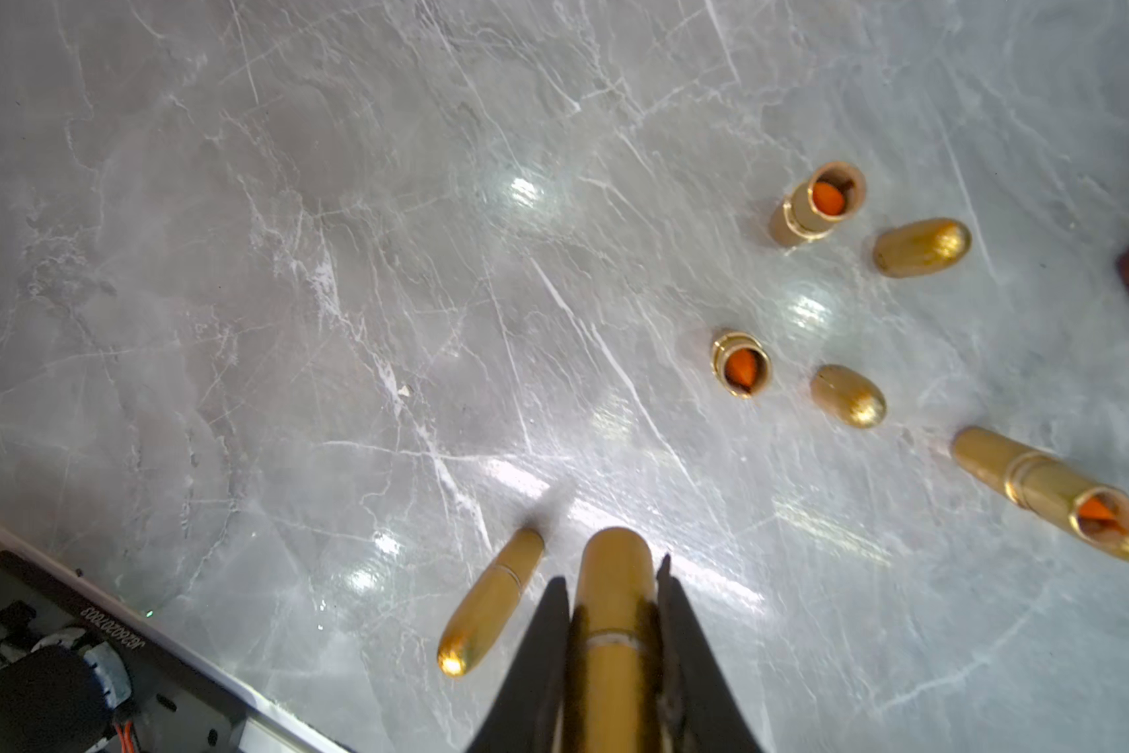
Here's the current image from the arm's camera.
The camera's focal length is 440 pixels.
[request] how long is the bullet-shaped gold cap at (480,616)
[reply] Roughly 6.9 centimetres.
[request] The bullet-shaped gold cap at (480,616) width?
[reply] Roughly 1.9 centimetres.
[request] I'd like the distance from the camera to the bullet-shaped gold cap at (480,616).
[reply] Roughly 16.4 centimetres.
